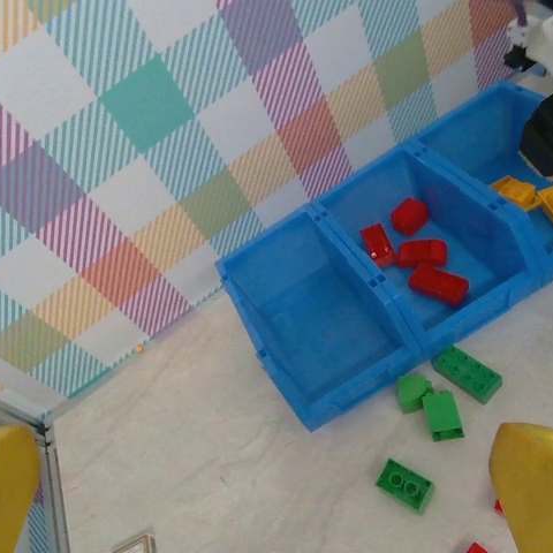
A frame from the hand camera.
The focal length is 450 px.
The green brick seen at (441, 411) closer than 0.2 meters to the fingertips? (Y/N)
N.
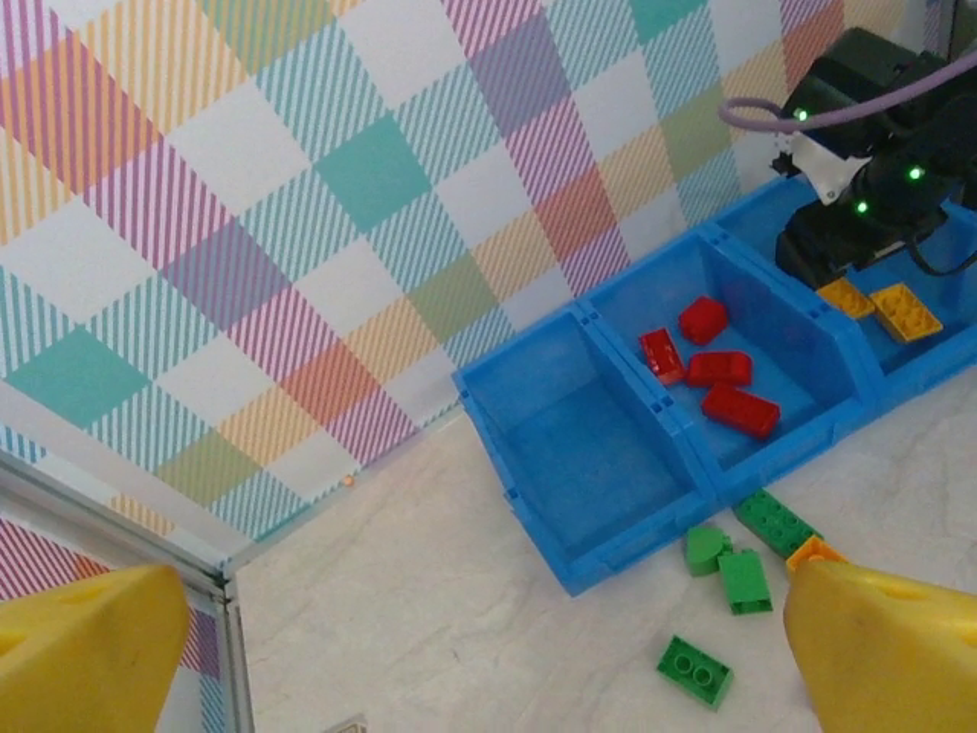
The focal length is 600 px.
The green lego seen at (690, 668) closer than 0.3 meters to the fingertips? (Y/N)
N.
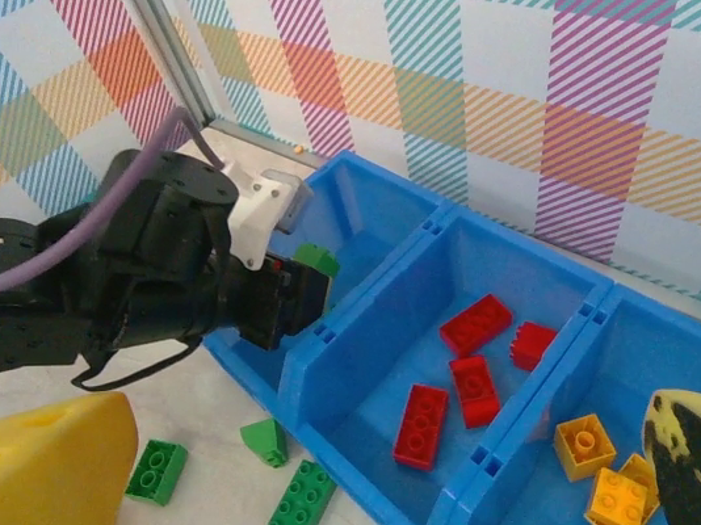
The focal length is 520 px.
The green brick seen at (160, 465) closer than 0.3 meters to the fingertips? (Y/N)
N.
